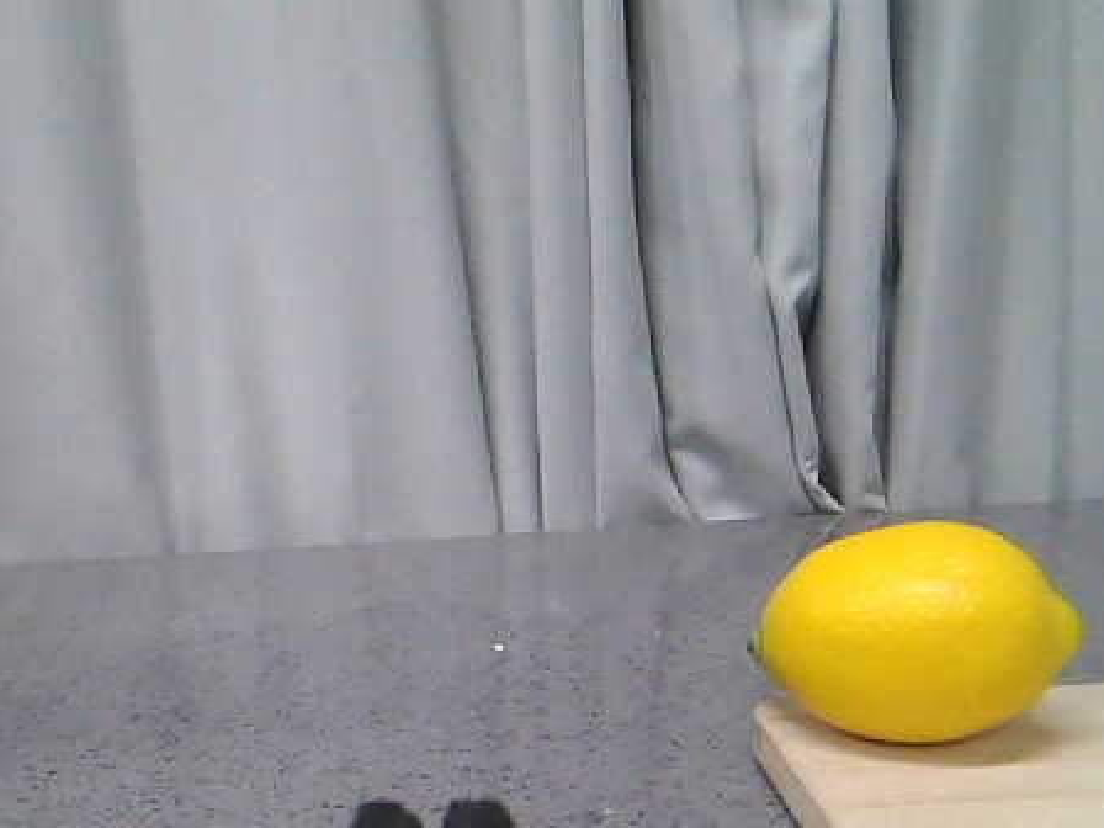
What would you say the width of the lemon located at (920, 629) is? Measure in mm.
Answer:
73
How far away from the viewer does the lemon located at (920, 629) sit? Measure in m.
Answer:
0.344
